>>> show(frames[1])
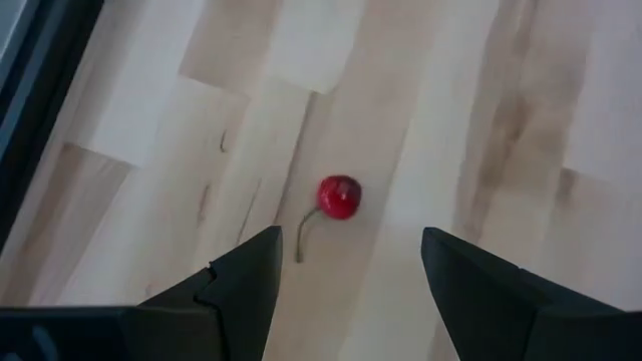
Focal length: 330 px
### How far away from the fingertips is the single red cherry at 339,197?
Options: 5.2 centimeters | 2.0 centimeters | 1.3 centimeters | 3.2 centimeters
5.2 centimeters

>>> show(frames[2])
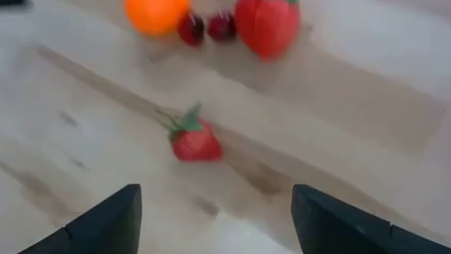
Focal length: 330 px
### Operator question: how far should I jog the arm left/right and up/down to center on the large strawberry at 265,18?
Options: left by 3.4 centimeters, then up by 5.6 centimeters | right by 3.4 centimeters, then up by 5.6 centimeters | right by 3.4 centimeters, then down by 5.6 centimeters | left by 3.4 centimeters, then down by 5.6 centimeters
right by 3.4 centimeters, then up by 5.6 centimeters

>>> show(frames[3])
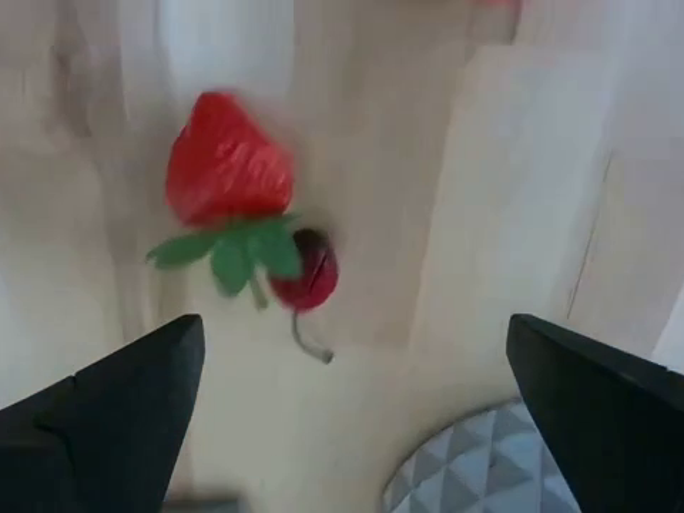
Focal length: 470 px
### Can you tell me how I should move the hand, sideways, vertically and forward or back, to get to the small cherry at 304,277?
Left by 1.7 centimeters, then up by 0.2 centimeters, then forward by 2.8 centimeters.

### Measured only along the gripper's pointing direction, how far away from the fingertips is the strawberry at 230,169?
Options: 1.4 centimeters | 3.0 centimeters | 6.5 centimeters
1.4 centimeters

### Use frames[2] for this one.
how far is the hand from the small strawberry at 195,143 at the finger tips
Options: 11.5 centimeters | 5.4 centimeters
11.5 centimeters

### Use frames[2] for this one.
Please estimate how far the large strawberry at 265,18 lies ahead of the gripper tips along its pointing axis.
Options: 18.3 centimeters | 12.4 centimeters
12.4 centimeters

